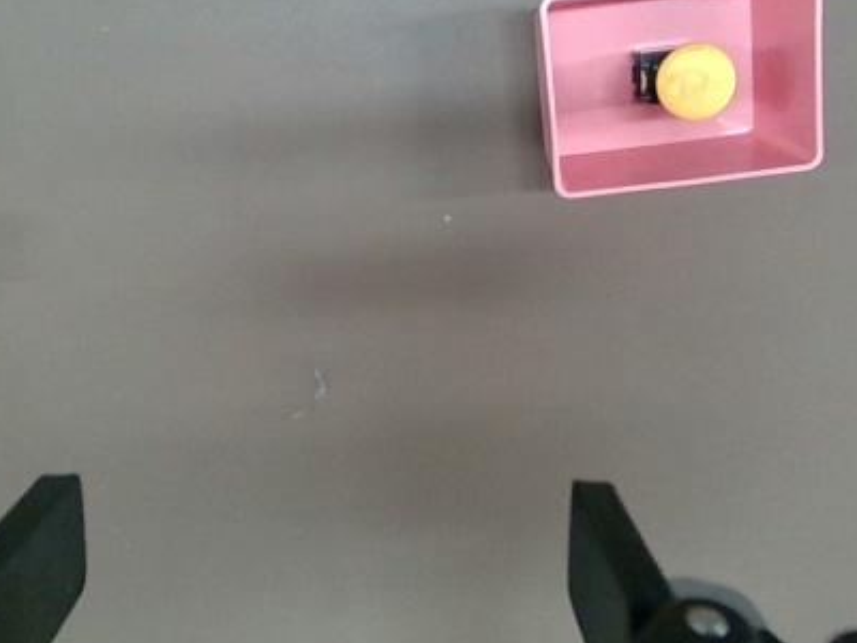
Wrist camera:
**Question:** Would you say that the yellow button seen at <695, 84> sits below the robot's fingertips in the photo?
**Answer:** No.

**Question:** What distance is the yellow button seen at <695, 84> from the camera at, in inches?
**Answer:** About 16.5 in.

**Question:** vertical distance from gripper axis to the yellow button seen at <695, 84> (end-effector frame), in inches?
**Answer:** Up: 3.5 in.

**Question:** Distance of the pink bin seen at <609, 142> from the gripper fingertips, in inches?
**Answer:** About 15.2 in.

